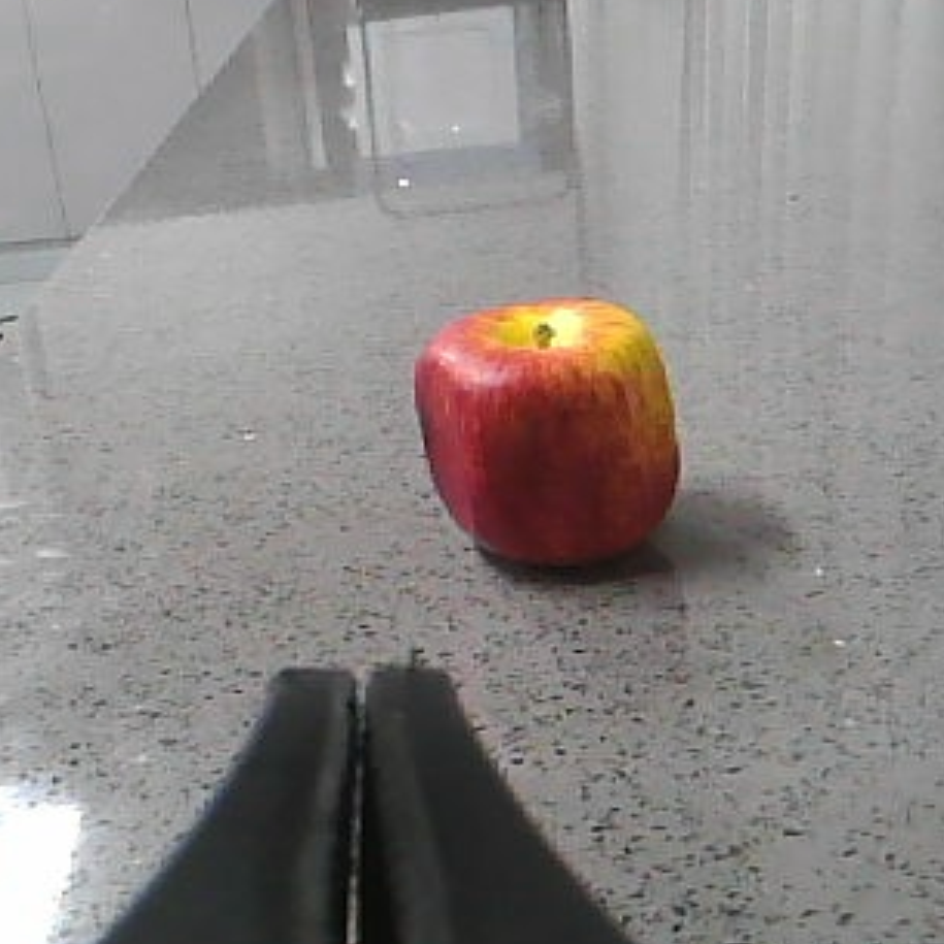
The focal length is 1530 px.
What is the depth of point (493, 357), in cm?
39.6
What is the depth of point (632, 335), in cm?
39.9
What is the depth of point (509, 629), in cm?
38.7
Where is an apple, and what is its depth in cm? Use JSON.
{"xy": [552, 431], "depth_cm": 38.7}
